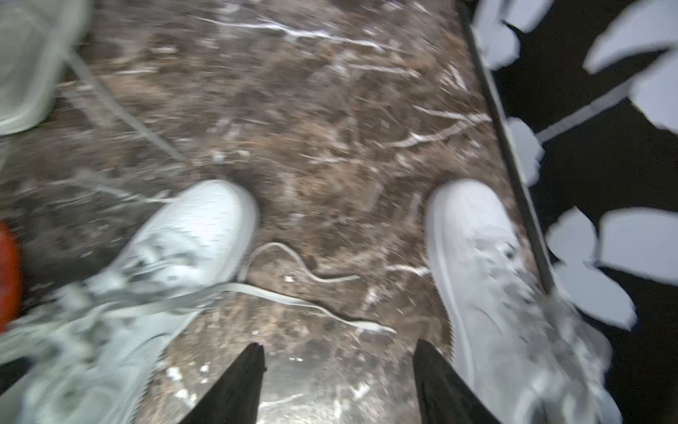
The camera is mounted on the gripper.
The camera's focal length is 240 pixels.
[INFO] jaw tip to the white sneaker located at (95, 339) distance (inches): 6.6
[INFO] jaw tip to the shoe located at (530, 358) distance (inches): 6.6
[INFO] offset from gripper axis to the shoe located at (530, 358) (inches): right: 5.6 and down: 2.9
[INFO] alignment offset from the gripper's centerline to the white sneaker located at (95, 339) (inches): left: 6.1 and down: 1.8
